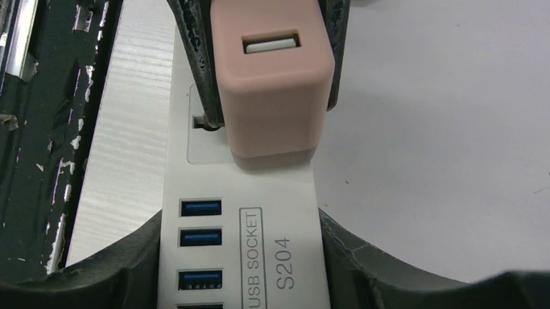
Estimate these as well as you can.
- In a straight line, how far is the white power strip located at (x=244, y=308) from the fingertips? Give it in centimeters. No need to be exact.
- Something like 6 cm.
